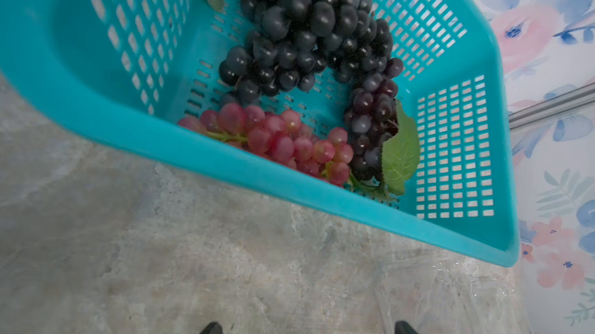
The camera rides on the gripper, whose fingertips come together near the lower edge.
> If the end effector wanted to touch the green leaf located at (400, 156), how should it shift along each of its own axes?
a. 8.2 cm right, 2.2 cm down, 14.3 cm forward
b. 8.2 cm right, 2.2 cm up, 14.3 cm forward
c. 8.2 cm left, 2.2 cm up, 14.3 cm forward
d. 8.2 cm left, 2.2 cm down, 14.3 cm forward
b
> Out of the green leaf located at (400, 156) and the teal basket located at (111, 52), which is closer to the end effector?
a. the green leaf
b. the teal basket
b
